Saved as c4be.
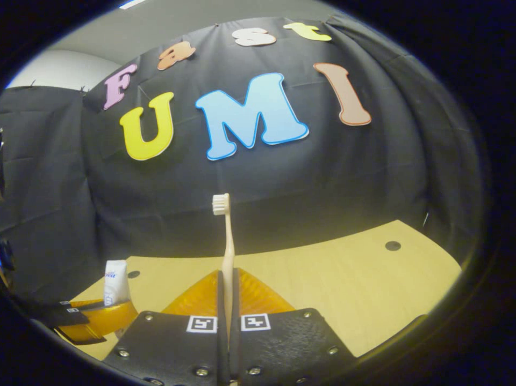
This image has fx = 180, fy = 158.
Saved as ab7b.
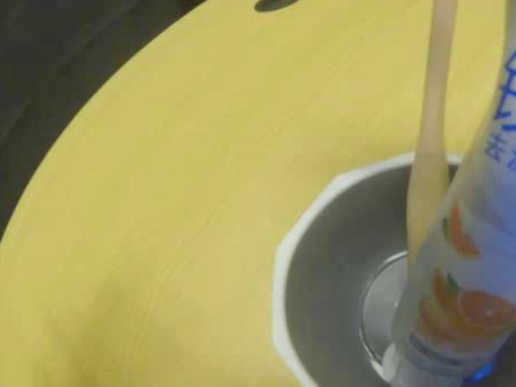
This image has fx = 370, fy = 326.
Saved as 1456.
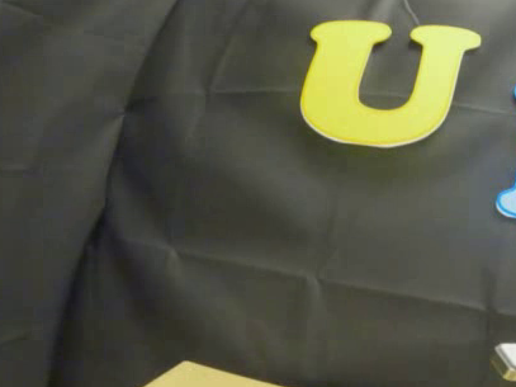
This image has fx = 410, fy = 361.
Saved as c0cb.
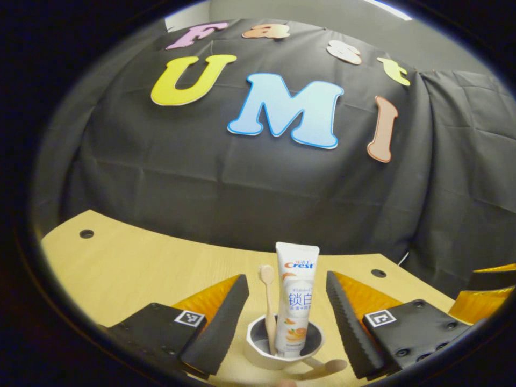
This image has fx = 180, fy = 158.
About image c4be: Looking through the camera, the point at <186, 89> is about fifty-four centimetres away.
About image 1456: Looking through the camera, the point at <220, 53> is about one hundred centimetres away.
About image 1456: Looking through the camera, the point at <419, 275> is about seventy-one centimetres away.
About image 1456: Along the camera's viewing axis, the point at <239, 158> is ninety-one centimetres out.
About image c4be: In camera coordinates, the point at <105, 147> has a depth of fifty-nine centimetres.
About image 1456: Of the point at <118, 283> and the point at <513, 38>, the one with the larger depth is the point at <118, 283>.
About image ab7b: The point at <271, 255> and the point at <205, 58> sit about twenty-five centimetres from each other.
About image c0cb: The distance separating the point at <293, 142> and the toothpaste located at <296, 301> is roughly fifty-nine centimetres.
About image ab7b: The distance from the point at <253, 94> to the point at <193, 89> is seven centimetres.
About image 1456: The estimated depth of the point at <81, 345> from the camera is one hundred three centimetres.
